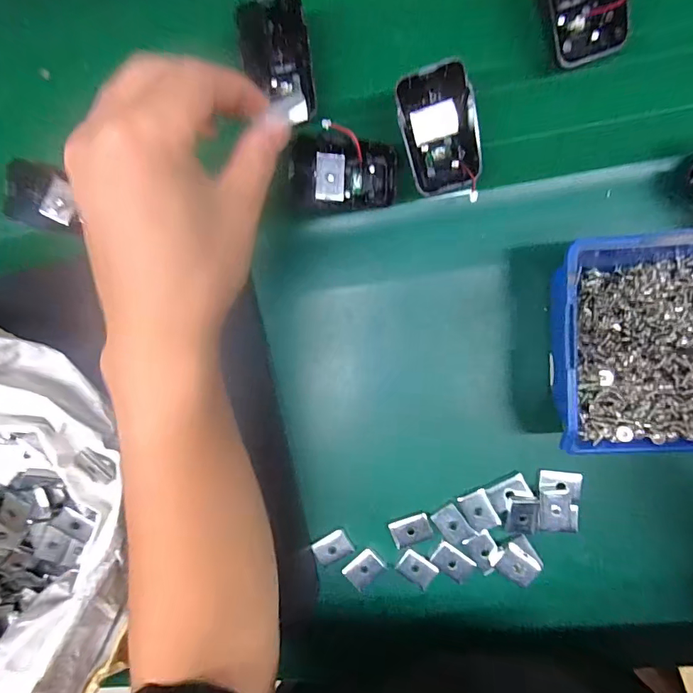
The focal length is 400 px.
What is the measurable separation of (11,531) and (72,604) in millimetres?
101

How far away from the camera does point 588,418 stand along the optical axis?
0.24 meters

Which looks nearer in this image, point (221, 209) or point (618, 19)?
point (221, 209)

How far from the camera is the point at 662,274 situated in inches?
9.40

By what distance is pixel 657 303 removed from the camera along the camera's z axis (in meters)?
0.24

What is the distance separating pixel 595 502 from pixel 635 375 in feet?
0.34

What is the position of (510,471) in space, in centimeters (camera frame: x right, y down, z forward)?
(11.5, 8.8, 28.5)

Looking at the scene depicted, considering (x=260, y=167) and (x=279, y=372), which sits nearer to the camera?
(x=260, y=167)

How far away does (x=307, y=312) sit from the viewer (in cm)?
29.8

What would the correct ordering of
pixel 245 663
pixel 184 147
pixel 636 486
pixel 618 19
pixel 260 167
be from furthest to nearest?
pixel 636 486 > pixel 618 19 > pixel 245 663 > pixel 260 167 > pixel 184 147

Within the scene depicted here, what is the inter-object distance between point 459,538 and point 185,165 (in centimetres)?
28.4

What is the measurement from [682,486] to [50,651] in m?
0.41

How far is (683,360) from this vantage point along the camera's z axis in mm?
233

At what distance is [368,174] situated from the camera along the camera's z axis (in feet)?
0.90

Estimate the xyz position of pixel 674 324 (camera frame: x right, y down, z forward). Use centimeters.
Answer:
(19.2, -1.3, 23.7)

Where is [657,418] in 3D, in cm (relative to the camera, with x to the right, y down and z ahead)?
(18.0, 4.2, 23.4)

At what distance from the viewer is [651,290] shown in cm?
24.2

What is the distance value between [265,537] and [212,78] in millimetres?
241

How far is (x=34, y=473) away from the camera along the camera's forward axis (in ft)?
0.93

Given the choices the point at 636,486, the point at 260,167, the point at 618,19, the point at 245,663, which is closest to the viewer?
the point at 260,167

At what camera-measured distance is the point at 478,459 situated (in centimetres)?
29.2

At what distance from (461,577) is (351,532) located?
85mm
